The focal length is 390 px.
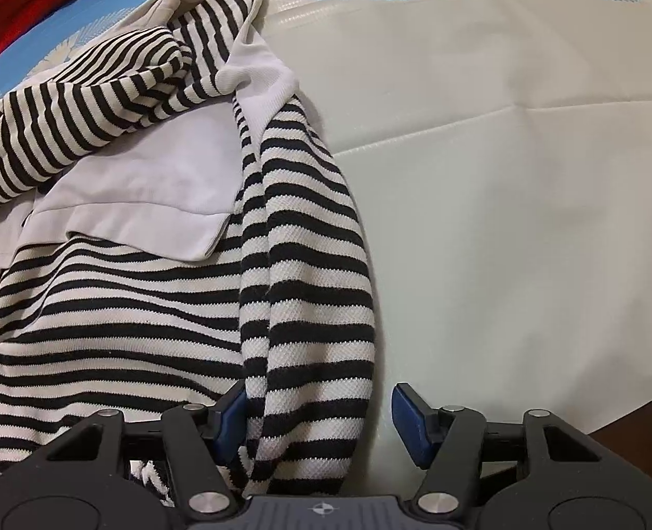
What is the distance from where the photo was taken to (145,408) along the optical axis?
0.173m

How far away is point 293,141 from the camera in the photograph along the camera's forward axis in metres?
0.213

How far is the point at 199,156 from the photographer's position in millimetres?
245

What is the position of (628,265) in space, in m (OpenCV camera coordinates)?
(0.173, -0.004, 0.173)

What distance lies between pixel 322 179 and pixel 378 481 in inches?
6.04

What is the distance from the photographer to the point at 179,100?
27.1 cm

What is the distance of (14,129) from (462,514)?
1.218ft

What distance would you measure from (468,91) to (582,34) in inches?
7.40

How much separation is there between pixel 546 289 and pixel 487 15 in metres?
0.283

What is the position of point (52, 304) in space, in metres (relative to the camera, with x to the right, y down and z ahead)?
(-0.169, 0.020, 0.196)

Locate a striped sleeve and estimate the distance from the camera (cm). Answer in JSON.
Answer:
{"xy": [313, 288], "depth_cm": 16.3}

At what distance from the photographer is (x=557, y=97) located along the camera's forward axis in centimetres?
23.4

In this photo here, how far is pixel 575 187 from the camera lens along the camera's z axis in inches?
7.83

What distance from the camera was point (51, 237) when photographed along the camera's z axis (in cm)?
23.2

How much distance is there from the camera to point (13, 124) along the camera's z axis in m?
0.230

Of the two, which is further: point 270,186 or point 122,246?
point 122,246

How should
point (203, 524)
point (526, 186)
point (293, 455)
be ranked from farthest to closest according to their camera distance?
1. point (526, 186)
2. point (293, 455)
3. point (203, 524)

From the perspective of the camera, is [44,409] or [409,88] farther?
[409,88]
